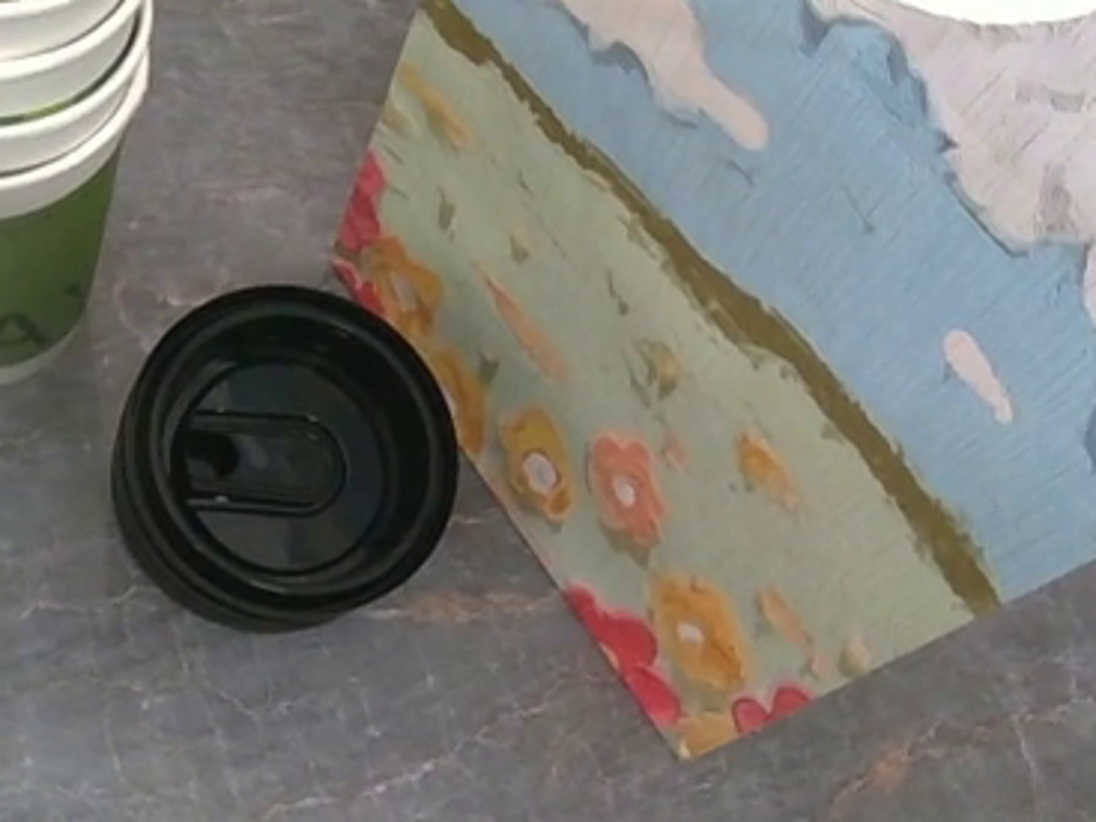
Operator: Moving the lid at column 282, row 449 horizontally to reach the white handle: right or left?
Robot: right
Operator: Does the lid exceed the width that fits between gripper fingers opened to 60 mm? Write 1 for yes and 0 for no.
Robot: 1
Operator: In terms of distance from the camera, is the lid closer or farther than the white handle?
Robot: farther
Operator: In the image, is the white handle up or down from the lid?
Robot: up
